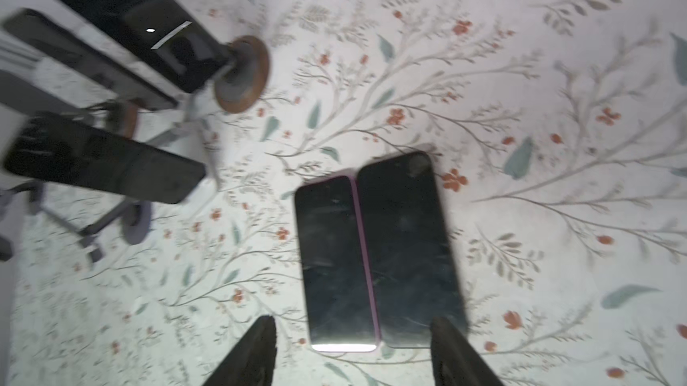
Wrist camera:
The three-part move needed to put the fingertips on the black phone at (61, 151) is 24.8 cm to the left, 0.4 cm up and 15.6 cm forward.
